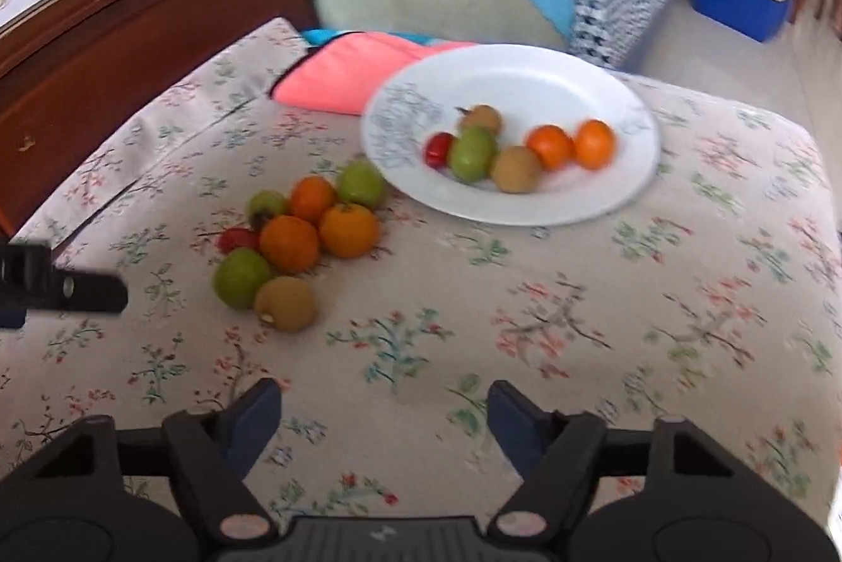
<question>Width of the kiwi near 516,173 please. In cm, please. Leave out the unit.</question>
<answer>3.0</answer>
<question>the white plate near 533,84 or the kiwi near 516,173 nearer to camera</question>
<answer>kiwi</answer>
